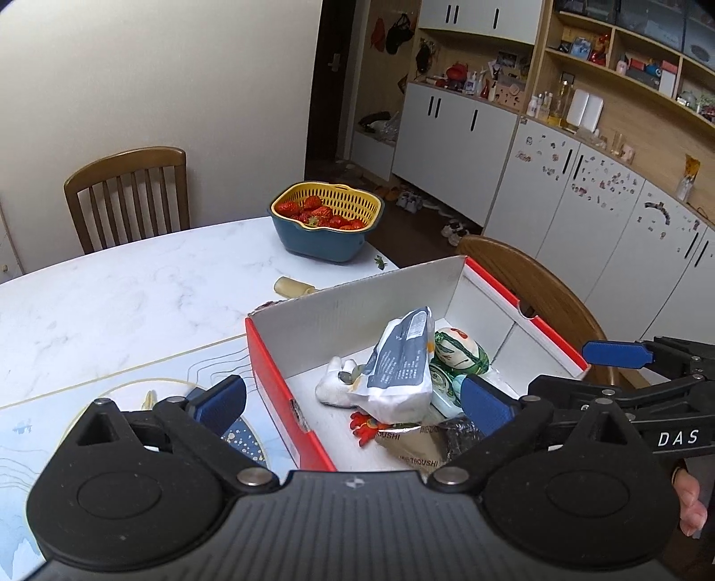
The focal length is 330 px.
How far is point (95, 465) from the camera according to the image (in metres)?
0.049

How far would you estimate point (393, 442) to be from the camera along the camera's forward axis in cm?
28.3

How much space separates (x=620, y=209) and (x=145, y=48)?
2.150 meters

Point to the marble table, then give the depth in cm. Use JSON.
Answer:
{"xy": [112, 304], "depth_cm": 40.5}

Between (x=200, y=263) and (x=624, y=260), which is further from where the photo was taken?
(x=624, y=260)

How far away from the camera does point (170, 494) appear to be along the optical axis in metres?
0.047

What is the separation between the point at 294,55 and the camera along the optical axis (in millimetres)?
1020

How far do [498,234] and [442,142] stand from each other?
30.04 inches

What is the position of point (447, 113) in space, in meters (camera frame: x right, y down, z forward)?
(0.651, -1.276, 1.999)

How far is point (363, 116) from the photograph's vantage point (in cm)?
286.6

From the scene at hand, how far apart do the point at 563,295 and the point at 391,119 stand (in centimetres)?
267.1

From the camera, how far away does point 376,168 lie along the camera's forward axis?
9.312ft

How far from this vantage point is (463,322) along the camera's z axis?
1.456 feet

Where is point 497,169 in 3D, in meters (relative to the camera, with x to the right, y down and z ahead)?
(0.894, -0.804, 1.845)

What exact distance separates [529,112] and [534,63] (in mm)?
327

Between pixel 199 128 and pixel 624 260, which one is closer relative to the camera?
pixel 199 128

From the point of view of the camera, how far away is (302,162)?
135.5 cm

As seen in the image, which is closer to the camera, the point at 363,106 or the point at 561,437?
the point at 561,437
